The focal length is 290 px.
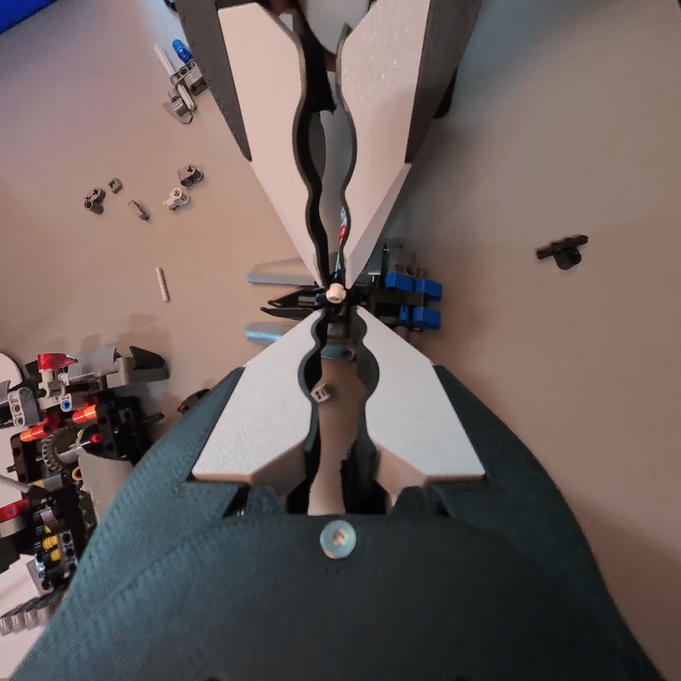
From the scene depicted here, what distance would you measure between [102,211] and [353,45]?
0.702 feet

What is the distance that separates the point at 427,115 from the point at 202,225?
0.158m

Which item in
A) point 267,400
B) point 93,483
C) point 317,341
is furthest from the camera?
point 93,483

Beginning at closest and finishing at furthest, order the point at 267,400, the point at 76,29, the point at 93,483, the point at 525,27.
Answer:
the point at 267,400 → the point at 93,483 → the point at 525,27 → the point at 76,29

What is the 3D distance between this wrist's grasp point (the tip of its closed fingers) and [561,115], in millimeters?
166

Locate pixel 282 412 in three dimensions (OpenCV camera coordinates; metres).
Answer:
(-0.016, 0.020, 0.078)

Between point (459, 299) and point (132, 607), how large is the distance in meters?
0.170

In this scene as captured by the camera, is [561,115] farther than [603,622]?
Yes

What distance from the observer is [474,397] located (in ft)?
0.270

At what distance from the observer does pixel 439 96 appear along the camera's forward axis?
0.092 metres

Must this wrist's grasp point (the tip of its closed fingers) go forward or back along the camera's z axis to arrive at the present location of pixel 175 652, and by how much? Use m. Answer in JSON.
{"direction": "back", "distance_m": 0.114}

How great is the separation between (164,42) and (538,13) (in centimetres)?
24.6

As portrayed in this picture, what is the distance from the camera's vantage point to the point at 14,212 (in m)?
0.221

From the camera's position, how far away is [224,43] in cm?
9.3

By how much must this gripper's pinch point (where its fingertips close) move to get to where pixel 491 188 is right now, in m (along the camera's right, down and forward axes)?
(0.087, -0.072, 0.013)

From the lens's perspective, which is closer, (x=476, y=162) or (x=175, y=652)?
(x=175, y=652)

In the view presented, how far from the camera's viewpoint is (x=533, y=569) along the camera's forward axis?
1.84 inches

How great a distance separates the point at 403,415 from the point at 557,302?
0.443 feet

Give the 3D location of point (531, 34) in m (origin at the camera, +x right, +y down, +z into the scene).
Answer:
(0.110, -0.176, 0.165)

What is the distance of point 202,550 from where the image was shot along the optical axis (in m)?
0.048

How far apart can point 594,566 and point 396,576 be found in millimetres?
35

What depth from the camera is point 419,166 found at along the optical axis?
0.565ft

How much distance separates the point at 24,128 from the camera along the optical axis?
8.78 inches

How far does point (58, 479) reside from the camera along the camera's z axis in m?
0.171

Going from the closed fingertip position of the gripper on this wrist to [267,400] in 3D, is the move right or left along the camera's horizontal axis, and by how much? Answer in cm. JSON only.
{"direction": "left", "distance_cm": 2.1}

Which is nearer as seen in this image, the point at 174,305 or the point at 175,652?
the point at 175,652

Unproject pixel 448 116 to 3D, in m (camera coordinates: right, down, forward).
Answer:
(0.064, -0.134, 0.171)
